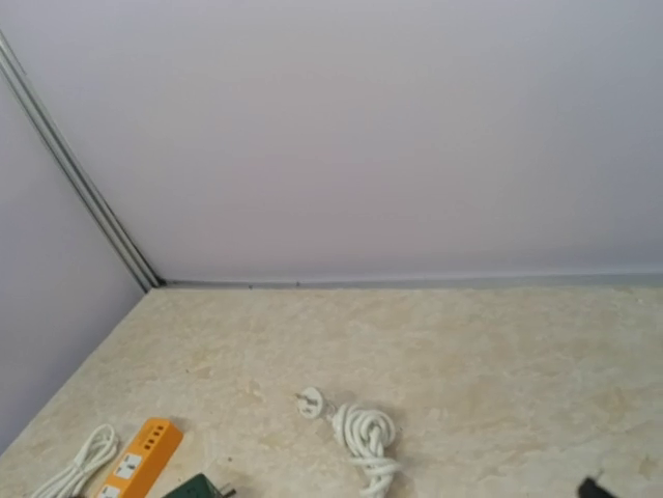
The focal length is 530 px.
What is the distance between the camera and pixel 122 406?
780 millimetres

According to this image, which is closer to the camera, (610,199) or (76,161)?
(610,199)

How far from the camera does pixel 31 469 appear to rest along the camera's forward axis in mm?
732

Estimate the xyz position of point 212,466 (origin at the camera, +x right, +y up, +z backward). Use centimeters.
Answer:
(-13.7, -26.2, -60.4)

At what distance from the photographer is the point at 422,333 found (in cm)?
65.3

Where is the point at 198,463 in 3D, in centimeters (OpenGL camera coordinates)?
(-15.8, -26.4, -61.7)

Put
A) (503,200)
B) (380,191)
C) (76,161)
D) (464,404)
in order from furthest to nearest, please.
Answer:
(76,161) > (380,191) > (503,200) > (464,404)

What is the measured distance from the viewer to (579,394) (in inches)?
19.02

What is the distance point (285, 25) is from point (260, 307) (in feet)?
1.460

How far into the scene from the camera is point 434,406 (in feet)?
1.807

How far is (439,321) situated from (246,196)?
1.204 feet

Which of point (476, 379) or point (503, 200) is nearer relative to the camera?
point (476, 379)

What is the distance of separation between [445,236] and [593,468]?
0.362 m

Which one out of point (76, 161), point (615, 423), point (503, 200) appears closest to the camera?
point (615, 423)

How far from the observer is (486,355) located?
57.8 centimetres

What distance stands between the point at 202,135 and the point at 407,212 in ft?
1.100

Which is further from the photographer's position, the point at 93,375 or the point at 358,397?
the point at 93,375

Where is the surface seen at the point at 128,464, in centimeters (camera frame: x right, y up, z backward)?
(-24.9, -27.1, -61.7)

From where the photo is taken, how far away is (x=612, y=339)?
0.517m

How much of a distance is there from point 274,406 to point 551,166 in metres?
0.441

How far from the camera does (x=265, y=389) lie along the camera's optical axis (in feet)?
2.242

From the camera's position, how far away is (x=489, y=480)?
0.451 m

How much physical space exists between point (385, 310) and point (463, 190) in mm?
196
